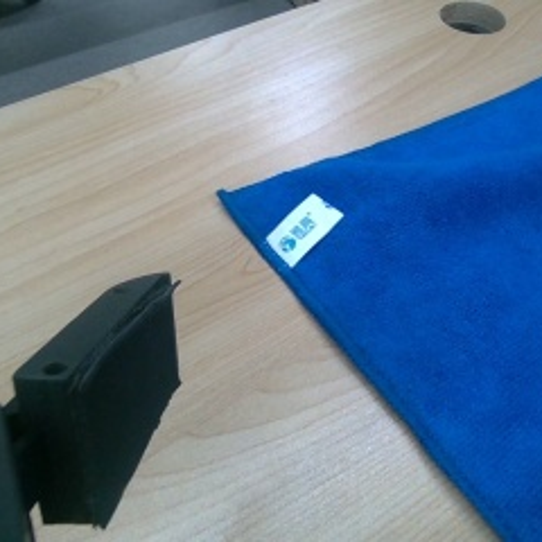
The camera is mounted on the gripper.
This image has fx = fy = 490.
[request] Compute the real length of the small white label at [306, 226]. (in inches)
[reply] 1.4 inches
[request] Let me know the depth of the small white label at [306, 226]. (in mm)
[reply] 230 millimetres
